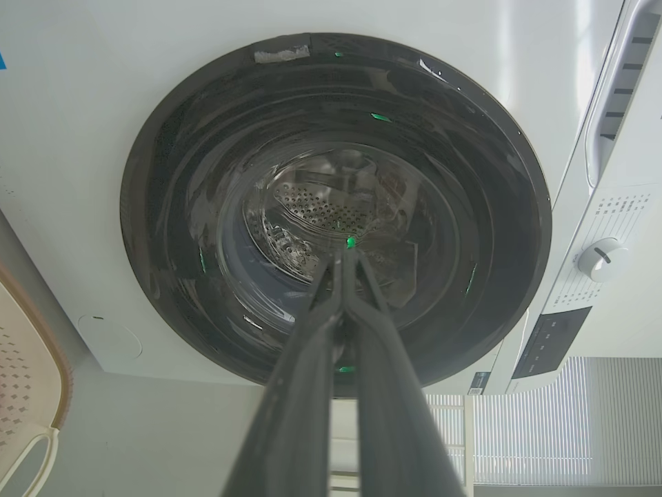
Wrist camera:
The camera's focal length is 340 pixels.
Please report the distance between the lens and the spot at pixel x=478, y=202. Approximately 360 millimeters.
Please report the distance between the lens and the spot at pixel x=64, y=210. Approximately 462 millimeters.
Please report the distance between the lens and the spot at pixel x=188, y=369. Approximately 623 millimeters.
